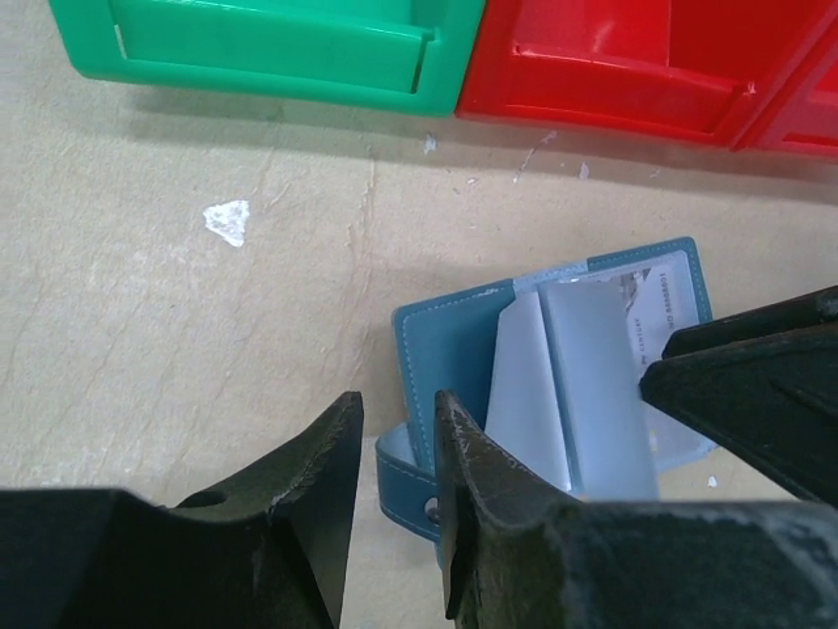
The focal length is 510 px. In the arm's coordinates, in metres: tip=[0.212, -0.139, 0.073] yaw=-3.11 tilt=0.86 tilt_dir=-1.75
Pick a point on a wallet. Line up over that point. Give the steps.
Wallet: at (447, 334)
Spot straight below the gripper: (368, 381)
Gap right in the image ≈ 0.024 m
Gap up in the image ≈ 0.019 m
Image right, in the arm's axes = (cos(yaw), sin(yaw)) = (cos(-3.11), sin(-3.11)) = (-1.000, -0.032)
Image up, in the arm's axes = (-sin(yaw), cos(yaw)) = (0.032, -1.000)
Move = gap right · image right + gap up · image up = 0.024 · (-1.000, -0.032) + 0.019 · (0.032, -1.000) = (-0.023, -0.020) m
Goal = tip + move = (0.212, -0.139) + (-0.023, -0.020) = (0.189, -0.159) m
Length of the move = √((-0.023)² + (-0.020)²) = 0.030 m
Lined up to begin with (within 0.02 m)? 0.030 ≥ 0.02, so no
